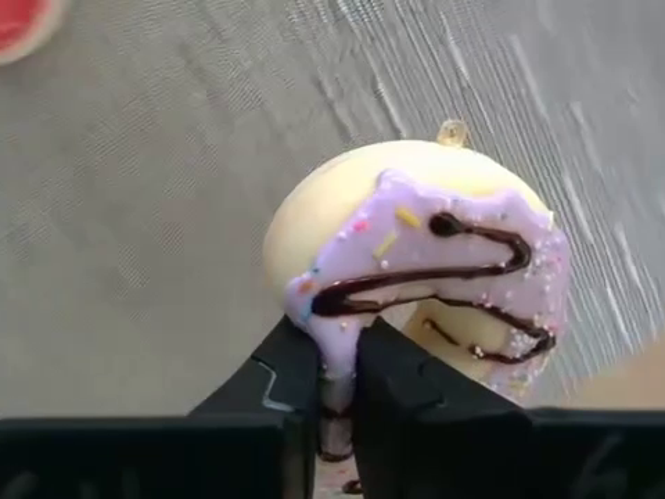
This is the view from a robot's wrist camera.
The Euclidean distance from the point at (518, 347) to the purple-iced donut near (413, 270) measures 4 centimeters.
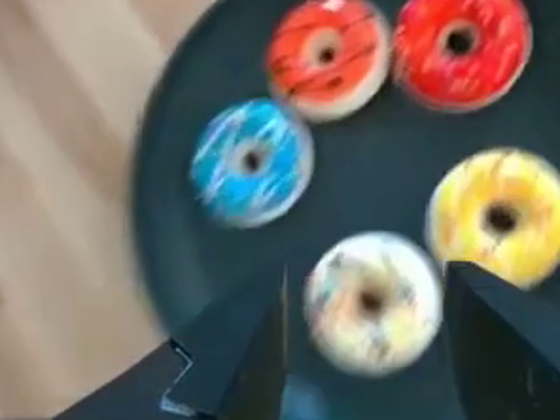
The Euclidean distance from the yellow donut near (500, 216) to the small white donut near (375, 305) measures 6 centimeters.
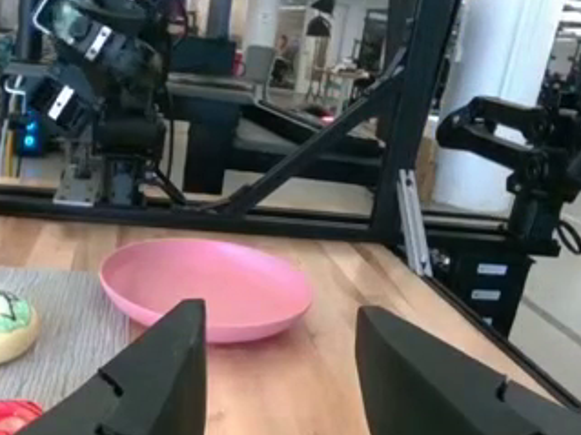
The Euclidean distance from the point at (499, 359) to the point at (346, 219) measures 38 centimeters.
